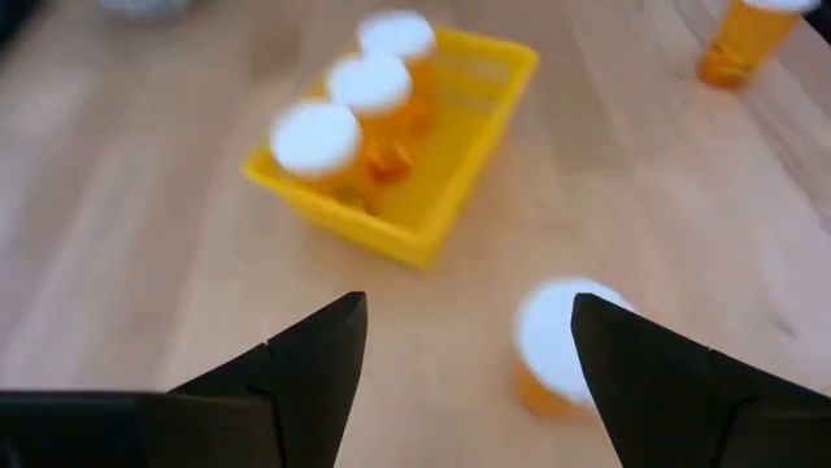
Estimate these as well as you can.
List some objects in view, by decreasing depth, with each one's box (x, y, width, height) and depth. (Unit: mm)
- yellow plastic basket: [243, 29, 295, 237]; 272 mm
- orange pill bottle: [697, 0, 122, 88]; 269 mm
- orange pill bottle: [326, 53, 101, 130]; 216 mm
- orange pill bottle: [270, 101, 108, 112]; 196 mm

